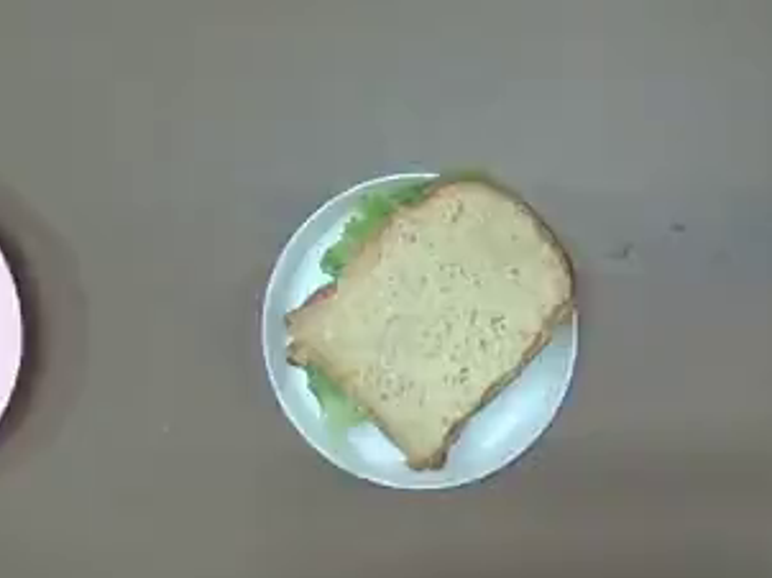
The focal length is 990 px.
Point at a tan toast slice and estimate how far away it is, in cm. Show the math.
Pixel: (456, 292)
Edge pixels: (356, 400), (526, 205)
Size in the image = sqrt((526 - 356)**2 + (400 - 205)**2) = 259 px
Real size ~ 13.9 cm
Depth = focal length * real size / size in the image = 990 * 13.9 / 259 = 53.1 cm
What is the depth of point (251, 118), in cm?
58.6
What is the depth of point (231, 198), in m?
0.593
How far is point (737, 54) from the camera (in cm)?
57.2
